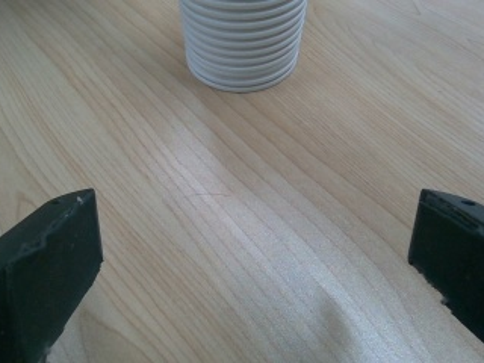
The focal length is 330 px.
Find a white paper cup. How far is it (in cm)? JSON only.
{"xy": [242, 34], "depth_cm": 16.7}
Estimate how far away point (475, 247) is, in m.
0.07
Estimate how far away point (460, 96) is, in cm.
19.1
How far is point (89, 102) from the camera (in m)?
0.20
